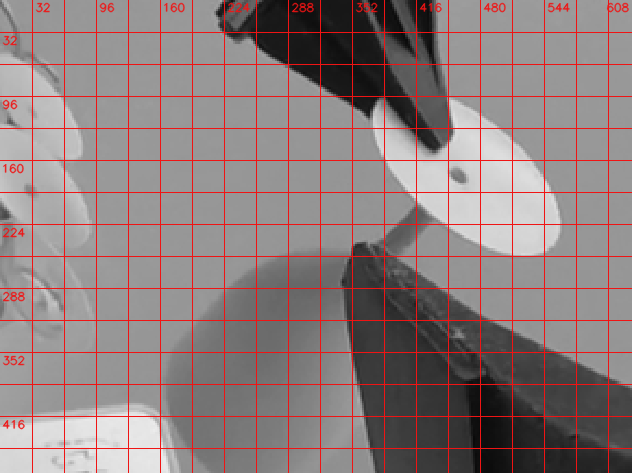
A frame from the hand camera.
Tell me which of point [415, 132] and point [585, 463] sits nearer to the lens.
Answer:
point [585, 463]
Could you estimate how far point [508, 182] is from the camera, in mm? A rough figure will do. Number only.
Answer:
319
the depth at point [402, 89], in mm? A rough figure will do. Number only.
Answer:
304
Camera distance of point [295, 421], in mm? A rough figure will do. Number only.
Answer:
355
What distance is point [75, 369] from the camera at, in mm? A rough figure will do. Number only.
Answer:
802
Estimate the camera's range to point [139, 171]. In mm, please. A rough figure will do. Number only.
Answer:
817
